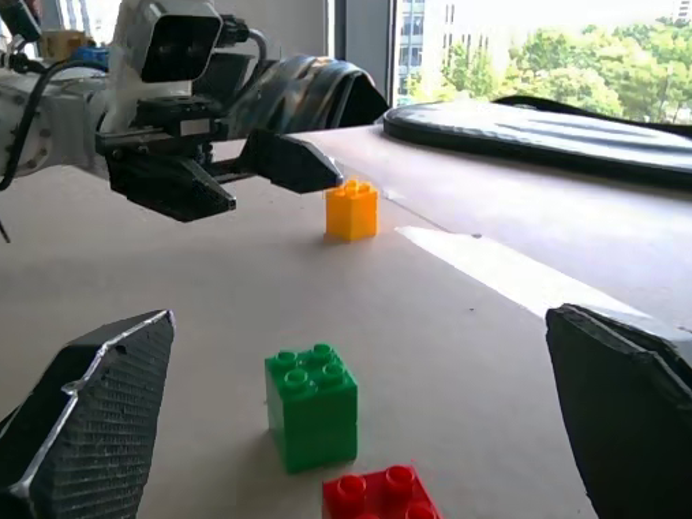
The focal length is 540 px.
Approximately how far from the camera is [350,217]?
416 millimetres

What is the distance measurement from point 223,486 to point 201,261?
208mm

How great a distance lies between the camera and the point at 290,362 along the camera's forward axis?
0.22m

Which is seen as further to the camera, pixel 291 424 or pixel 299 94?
pixel 299 94

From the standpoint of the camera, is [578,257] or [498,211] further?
[498,211]

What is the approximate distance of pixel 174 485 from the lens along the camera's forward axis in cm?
21.1

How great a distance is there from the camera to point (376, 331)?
1.016 feet

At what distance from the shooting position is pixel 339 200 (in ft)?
1.37

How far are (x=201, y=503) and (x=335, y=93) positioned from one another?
2.760ft

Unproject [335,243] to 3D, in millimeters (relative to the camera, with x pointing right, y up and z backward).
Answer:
(-9, 12, -423)

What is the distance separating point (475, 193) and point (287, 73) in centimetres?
60.0

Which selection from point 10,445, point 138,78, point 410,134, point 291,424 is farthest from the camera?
point 410,134

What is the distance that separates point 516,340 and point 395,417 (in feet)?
0.31

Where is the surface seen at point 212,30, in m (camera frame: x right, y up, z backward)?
(-0.071, 0.121, -0.280)

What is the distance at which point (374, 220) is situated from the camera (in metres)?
0.43

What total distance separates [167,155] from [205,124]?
0.03 metres

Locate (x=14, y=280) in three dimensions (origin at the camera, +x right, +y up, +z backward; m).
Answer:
(-0.236, -0.015, -0.367)

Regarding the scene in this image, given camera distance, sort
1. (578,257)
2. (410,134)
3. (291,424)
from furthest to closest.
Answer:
(410,134) > (578,257) > (291,424)

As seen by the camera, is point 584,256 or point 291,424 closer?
point 291,424

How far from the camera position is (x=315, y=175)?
12.29 inches

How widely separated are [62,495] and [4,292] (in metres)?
0.36

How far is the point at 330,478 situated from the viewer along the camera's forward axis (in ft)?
0.70

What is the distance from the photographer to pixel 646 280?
362mm
